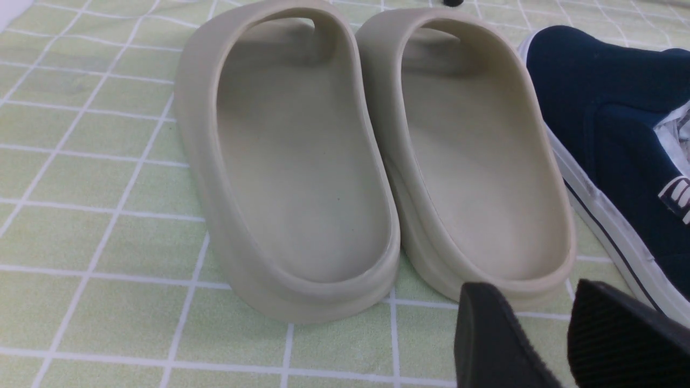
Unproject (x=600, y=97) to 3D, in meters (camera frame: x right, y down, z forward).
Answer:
(0.151, -0.061, 0.292)

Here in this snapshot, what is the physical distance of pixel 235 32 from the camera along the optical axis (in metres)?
0.251

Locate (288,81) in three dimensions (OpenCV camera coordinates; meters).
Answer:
(-0.038, -0.076, 0.311)

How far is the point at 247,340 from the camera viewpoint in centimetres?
21.3

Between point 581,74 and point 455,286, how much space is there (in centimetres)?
17.3

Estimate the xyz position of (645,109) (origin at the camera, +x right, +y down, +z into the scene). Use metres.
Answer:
(0.166, -0.051, 0.273)

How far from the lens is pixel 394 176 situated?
0.853 feet

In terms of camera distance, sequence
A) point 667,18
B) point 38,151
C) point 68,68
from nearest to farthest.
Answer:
point 38,151 → point 68,68 → point 667,18

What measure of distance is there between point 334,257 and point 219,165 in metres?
0.068

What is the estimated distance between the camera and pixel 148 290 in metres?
0.223

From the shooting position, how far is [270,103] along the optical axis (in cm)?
29.9

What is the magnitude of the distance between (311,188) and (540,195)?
0.406 ft

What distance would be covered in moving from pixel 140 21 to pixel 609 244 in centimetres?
36.2

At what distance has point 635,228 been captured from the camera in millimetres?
254

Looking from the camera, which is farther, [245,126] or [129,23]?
[129,23]

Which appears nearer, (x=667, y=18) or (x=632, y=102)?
(x=632, y=102)

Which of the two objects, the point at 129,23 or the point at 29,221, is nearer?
the point at 29,221

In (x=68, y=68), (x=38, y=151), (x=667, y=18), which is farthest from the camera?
(x=667, y=18)

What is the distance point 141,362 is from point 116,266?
0.170ft

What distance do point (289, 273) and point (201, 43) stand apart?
0.154 meters

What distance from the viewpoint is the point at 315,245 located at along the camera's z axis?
0.234 metres

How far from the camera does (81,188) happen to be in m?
0.258

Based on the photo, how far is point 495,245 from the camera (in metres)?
0.247
